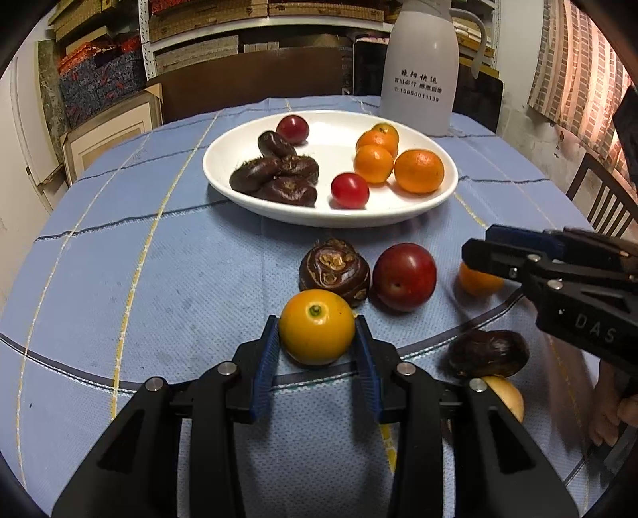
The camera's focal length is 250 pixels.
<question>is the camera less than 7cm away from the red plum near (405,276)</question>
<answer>No</answer>
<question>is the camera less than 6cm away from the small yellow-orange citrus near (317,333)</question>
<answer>No</answer>
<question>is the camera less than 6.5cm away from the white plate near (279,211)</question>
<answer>No</answer>
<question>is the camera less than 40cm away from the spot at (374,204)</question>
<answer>Yes</answer>
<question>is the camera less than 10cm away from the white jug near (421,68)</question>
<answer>No</answer>
